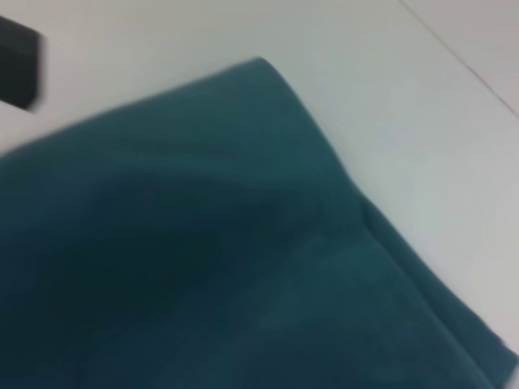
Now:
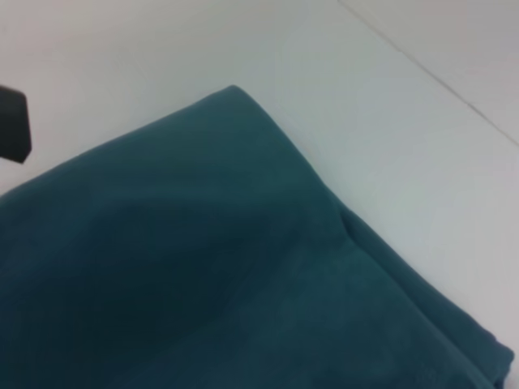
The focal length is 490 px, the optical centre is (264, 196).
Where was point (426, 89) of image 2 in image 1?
[458, 79]
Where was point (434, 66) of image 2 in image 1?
[468, 56]
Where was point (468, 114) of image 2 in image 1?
[499, 109]
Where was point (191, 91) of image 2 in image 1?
[212, 59]
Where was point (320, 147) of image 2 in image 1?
[342, 130]
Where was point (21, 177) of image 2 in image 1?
[28, 134]
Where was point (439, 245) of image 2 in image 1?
[458, 243]
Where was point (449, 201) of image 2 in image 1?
[472, 199]
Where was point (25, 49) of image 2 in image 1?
out of view
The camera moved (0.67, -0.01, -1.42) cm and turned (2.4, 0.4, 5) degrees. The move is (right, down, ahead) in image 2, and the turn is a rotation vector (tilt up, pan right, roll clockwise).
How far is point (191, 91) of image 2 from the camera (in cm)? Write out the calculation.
Match in image 1: (212, 59)
Lens distortion: small
With the camera's turn undone = (212, 59) rotated by (-2.4, -0.4, -5) degrees = (198, 86)
Disparity in x = 198 - 191 = 7 px, too small to triangulate
Depth: about 33.1 cm
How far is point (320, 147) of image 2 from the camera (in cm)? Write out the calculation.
Match in image 1: (342, 130)
Lens distortion: small
With the camera's turn undone = (342, 130) rotated by (-2.4, -0.4, -5) degrees = (333, 144)
Disparity in x = 333 - 320 = 13 px
Pixels from centre = 333 - 264 = 69 px
Depth = (focal length * move right - pixels from centre * move ahead) / disparity = (490 * 0.67 - 69 * (-1.42)) / 13 = (328.3 - (-97.98)) / 13 = 426.28 / 13 = 32.8 cm
